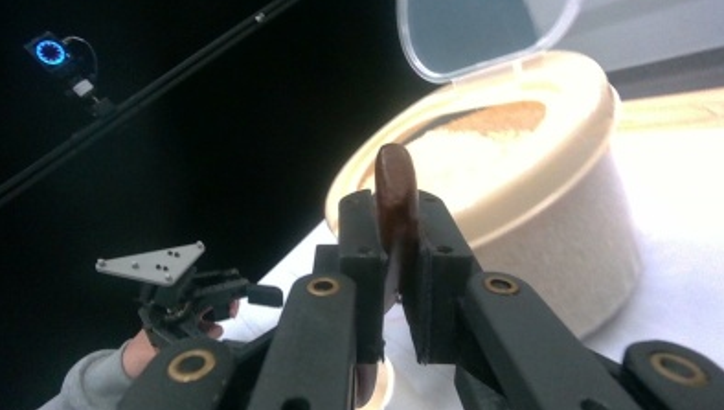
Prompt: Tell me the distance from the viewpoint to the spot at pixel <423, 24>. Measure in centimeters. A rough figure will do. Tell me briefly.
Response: Roughly 34 centimeters.

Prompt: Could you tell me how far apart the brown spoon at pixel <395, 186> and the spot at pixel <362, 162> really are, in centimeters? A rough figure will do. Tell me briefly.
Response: Around 25 centimeters.

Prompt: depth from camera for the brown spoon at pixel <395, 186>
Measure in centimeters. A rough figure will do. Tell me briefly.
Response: That's 9 centimeters.

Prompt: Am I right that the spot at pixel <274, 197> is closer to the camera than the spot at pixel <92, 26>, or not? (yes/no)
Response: no

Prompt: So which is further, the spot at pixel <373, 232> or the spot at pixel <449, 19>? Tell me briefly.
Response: I think the spot at pixel <449, 19>.

